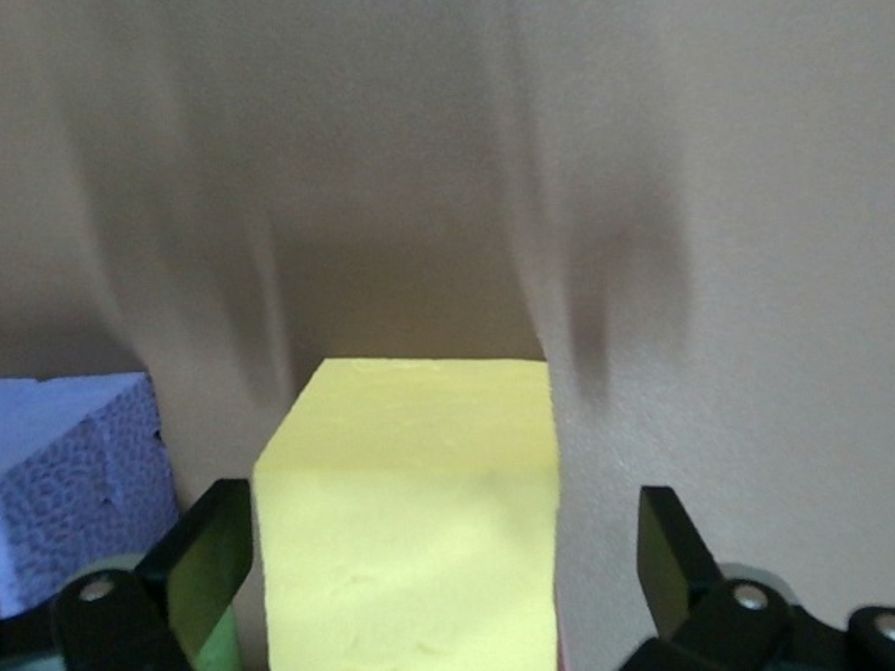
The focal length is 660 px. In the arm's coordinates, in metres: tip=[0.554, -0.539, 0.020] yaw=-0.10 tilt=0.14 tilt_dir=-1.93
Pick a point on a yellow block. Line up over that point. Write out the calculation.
Yellow block: pixel (408, 518)
Spot straight below the gripper: (446, 519)
Offset right in the image ~ -0.003 m
Offset up in the image ~ 0.023 m
Image right, in the arm's axes = (cos(yaw), sin(yaw)) = (cos(-0.10), sin(-0.10)) = (0.995, -0.100)
Image up, in the arm's axes = (-sin(yaw), cos(yaw)) = (0.100, 0.995)
Move = offset right * image right + offset up * image up = -0.003 * (0.995, -0.100) + 0.023 * (0.100, 0.995) = (-0.001, 0.023) m
Goal = tip + move = (0.554, -0.539) + (-0.001, 0.023) = (0.553, -0.516) m
Distance to move = sqrt((-0.001)**2 + 0.023**2) = 0.023 m
Lined up already (within 0.02 m)? 0.023 >= 0.02, so no
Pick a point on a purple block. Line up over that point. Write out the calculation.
Purple block: pixel (41, 484)
Spot straight below the gripper: (446, 519)
Offset right in the image ~ -0.089 m
Offset up in the image ~ 0.019 m
Image right, in the arm's axes = (cos(yaw), sin(yaw)) = (cos(-0.10), sin(-0.10)) = (0.995, -0.100)
Image up, in the arm's axes = (-sin(yaw), cos(yaw)) = (0.100, 0.995)
Move = offset right * image right + offset up * image up = -0.089 * (0.995, -0.100) + 0.019 * (0.100, 0.995) = (-0.087, 0.028) m
Goal = tip + move = (0.554, -0.539) + (-0.087, 0.028) = (0.467, -0.511) m
Distance to move = sqrt((-0.087)**2 + 0.028**2) = 0.091 m
Lined up already (within 0.02 m)? 0.091 >= 0.02, so no
